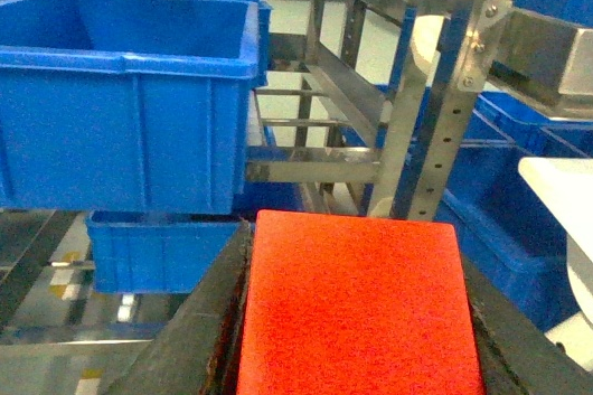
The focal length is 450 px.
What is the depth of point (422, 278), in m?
0.07
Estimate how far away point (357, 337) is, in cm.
6.6
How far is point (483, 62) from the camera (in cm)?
61.1
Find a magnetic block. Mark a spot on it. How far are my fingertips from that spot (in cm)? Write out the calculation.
Where the fingertips would meet: pixel (334, 237), depth: about 10.1 cm
Magnetic block: pixel (358, 318), depth: about 6.8 cm
Ahead = object depth - fingertip depth = 6.8 - 10.1 = -3.3 cm
Right of the fingertips: about 0.1 cm
Down from the fingertips: about 0.5 cm
Distance = sqrt(ahead^2 + right^2 + down^2) = sqrt((-3.3)^2 + 0.1^2 + 0.5^2) = 3.3 cm
